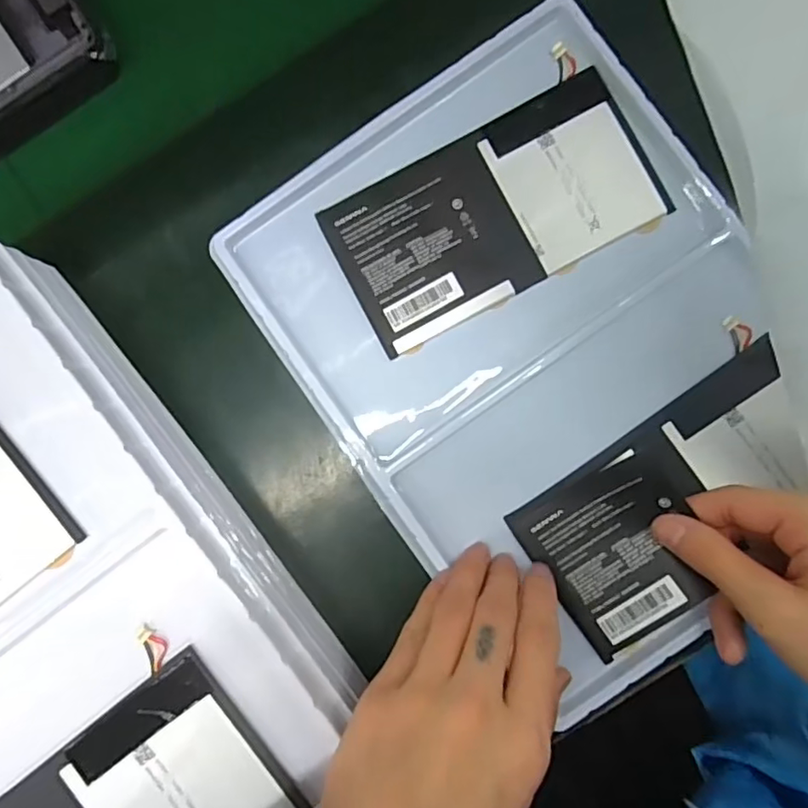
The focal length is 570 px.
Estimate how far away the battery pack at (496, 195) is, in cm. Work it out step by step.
Edges: (353, 292), (636, 138)
Real size: about 17.5 cm
Apparent size = sqrt((636 - 353)^2 + (292 - 138)^2) = 322 px
Depth = focal length * real size / apparent size = 570 * 17.5 / 322 = 31.0 cm
